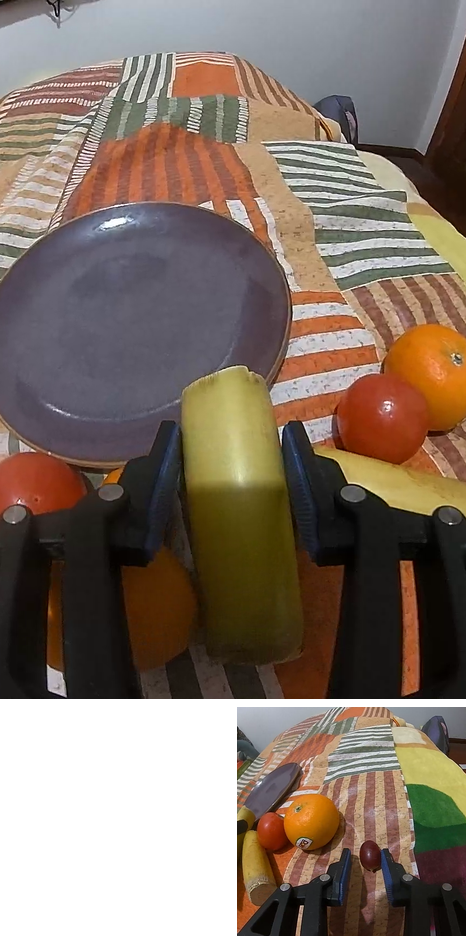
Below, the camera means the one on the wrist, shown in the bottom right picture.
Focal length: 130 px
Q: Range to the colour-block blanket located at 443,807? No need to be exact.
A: Depth: 12 cm.
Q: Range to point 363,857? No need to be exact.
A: Depth: 11 cm.
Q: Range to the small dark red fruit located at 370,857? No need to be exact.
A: Depth: 11 cm.
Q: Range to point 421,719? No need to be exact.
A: Depth: 95 cm.
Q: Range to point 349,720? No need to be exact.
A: Depth: 38 cm.
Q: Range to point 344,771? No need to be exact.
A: Depth: 21 cm.
